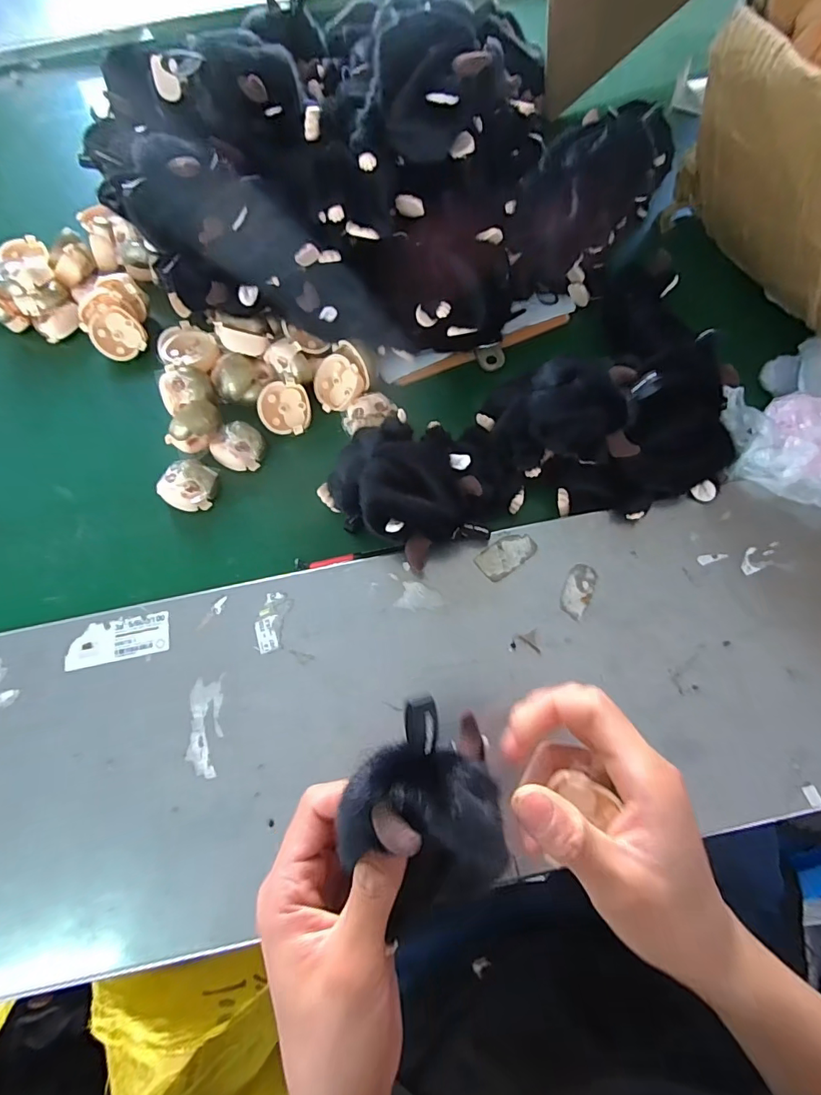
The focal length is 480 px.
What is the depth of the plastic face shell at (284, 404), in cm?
45.1
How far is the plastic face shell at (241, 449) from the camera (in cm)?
44.4
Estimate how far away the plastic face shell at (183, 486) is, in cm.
43.4
